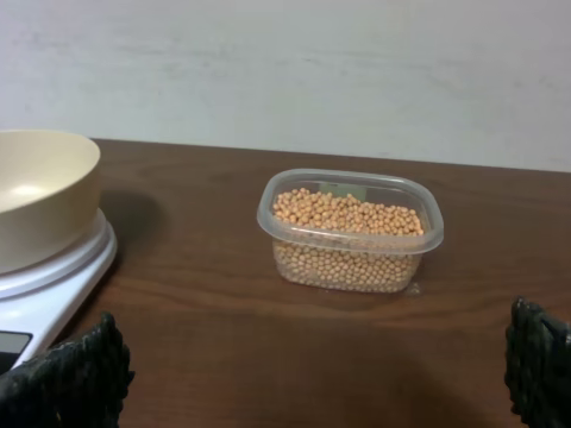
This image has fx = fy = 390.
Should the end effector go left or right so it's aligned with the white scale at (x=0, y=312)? The answer is left.
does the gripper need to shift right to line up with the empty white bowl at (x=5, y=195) No.
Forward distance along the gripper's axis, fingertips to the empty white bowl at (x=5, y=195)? 10.5 in along the approach axis.
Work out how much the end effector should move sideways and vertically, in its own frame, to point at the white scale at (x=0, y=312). You'd move 9.0 in left and 4.5 in down.
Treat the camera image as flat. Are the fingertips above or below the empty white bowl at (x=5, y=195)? The fingertips appear below the empty white bowl at (x=5, y=195) in the camera image.
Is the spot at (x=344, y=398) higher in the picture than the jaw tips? No.
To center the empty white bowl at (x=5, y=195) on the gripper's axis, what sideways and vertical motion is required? Shift 11.5 in left and 2.7 in down.
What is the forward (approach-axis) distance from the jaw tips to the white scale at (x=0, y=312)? Close to 6.0 in.
